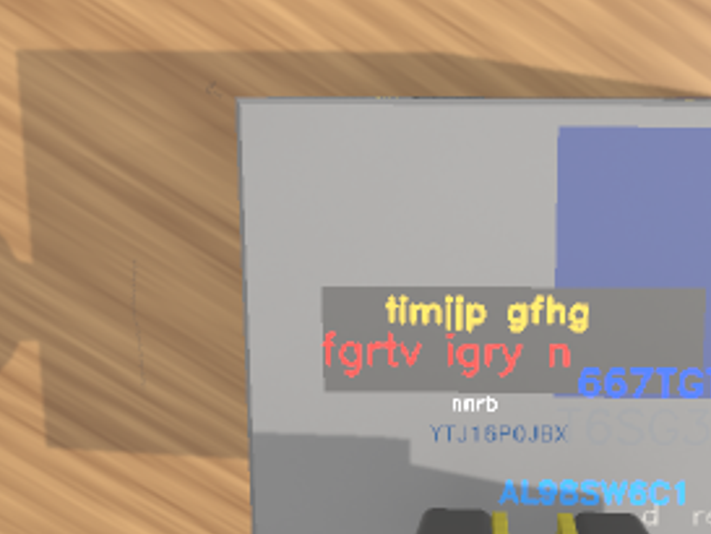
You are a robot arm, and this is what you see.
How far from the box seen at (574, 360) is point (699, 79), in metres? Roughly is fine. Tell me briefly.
Point (699, 79) and the box seen at (574, 360) sit about 0.11 m from each other.
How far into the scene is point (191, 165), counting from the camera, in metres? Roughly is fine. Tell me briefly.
The estimated depth of point (191, 165) from the camera is 0.23 m.
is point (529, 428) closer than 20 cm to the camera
Yep.
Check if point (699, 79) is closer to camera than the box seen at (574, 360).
Nope.
